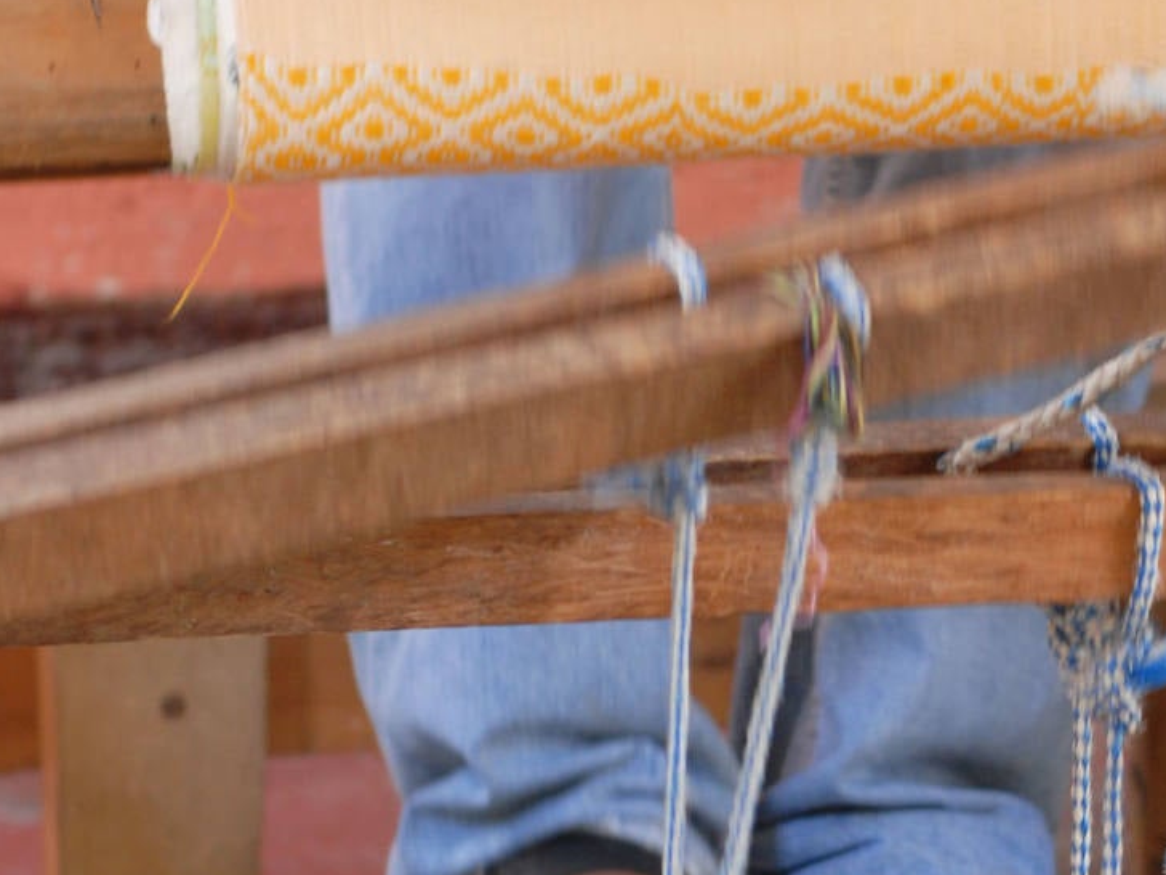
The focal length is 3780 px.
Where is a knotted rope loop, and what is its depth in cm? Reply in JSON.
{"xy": [1128, 630], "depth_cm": 156.8}
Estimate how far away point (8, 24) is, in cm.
176.2
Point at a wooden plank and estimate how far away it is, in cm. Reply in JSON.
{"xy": [867, 566], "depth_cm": 151.9}
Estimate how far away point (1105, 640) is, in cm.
159.0
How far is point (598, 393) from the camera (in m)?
1.218
